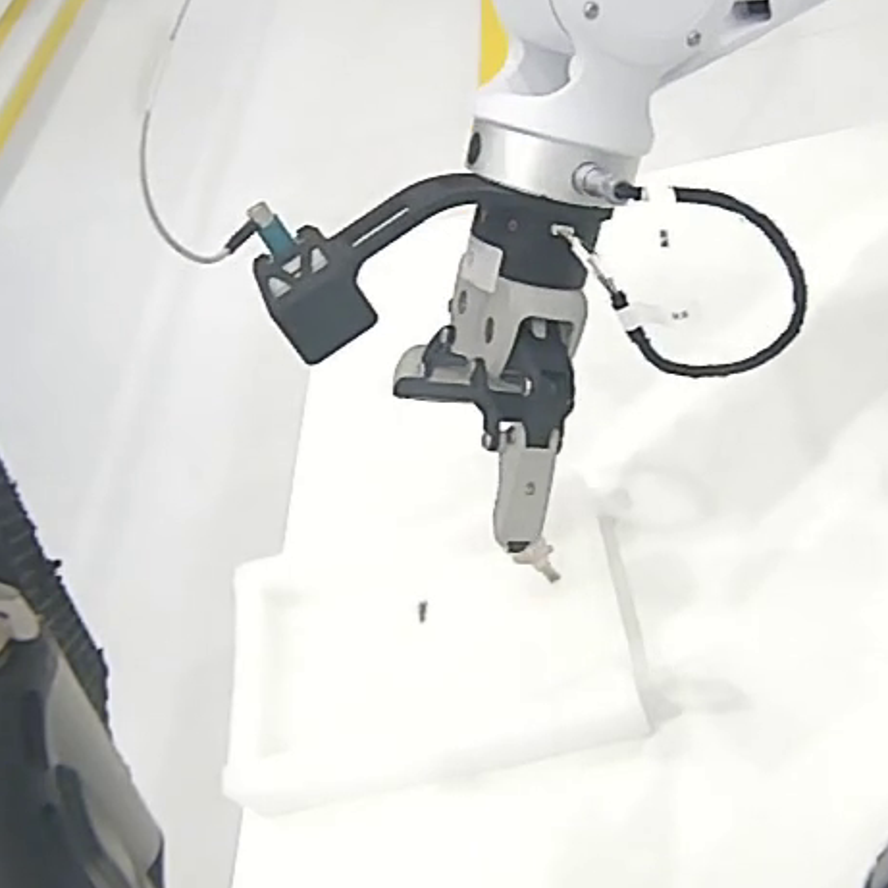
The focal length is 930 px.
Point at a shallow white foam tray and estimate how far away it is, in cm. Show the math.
Position in the image: (430, 667)
Endpoints: (233, 695), (628, 606)
Span in the image = √((628 − 233)² + (695 − 606)²) = 405 px
Physical span ≈ 25.6 cm
Distance = focal length × physical span ÷ span in the image = 930 × 25.6 ÷ 405 = 58.8 cm
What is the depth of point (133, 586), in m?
1.57
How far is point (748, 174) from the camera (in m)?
0.79
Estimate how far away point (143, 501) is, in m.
1.68
